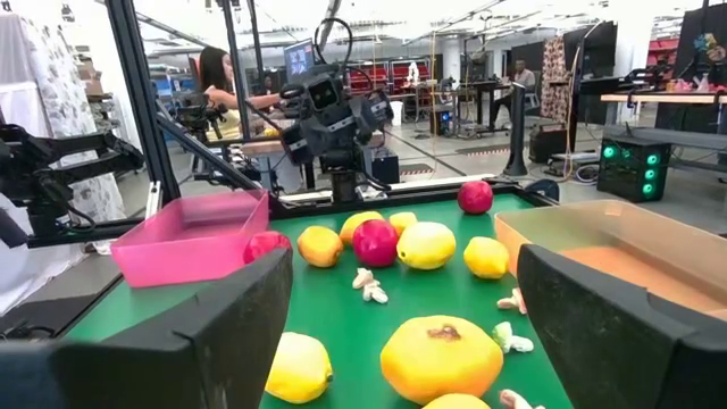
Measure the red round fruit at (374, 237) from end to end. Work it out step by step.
Actual size ≈ 6.6 cm
Endpoints: (374, 219), (374, 266)
Size in the image = 266 - 219 = 47 px
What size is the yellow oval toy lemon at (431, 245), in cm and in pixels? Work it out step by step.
Actual size ≈ 7.9 cm
Endpoints: (397, 245), (456, 245)
Size in the image = 456 - 397 = 59 px
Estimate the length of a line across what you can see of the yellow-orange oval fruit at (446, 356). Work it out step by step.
Actual size ≈ 9.2 cm
Endpoints: (382, 367), (500, 348)
Size in the image = √((500 - 382)² + (367 - 348)²) = 120 px
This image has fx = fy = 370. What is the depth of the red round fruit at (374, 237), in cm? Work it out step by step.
Depth = focal length × actual size / size in the image = 370 × 6.6 / 47 = 52.0 cm
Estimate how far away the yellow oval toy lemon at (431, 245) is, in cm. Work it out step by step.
Depth = focal length × actual size / size in the image = 370 × 7.9 / 59 = 49.5 cm
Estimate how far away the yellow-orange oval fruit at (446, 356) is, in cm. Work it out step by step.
Depth = focal length × actual size / size in the image = 370 × 9.2 / 120 = 28.4 cm
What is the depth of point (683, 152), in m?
3.266
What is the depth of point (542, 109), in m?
4.221
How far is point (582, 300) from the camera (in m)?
0.072
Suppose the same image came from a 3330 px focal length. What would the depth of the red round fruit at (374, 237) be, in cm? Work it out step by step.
Depth = focal length × actual size / size in the image = 3330 × 6.6 / 47 = 467.6 cm
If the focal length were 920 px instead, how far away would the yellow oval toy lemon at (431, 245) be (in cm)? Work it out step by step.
Depth = focal length × actual size / size in the image = 920 × 7.9 / 59 = 123.2 cm
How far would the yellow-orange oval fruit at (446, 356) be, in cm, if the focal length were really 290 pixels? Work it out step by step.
Depth = focal length × actual size / size in the image = 290 × 9.2 / 120 = 22.2 cm
